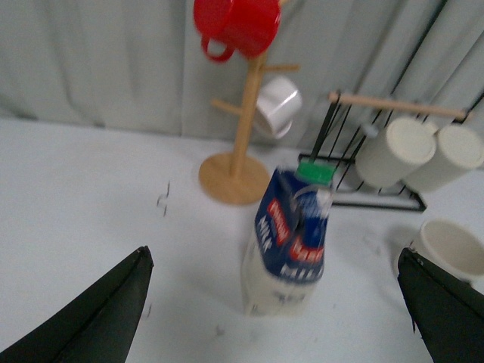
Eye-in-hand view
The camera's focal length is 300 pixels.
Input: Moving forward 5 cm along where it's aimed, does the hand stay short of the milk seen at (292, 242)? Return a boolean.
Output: true
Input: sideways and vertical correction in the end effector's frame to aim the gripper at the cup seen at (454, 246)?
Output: 29.5 cm right, 22.0 cm down
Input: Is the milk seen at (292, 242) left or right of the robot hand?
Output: right
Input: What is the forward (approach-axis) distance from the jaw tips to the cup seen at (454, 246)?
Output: 25.0 cm
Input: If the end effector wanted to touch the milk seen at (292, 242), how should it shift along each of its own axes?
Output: 3.4 cm right, 10.0 cm down, 12.1 cm forward
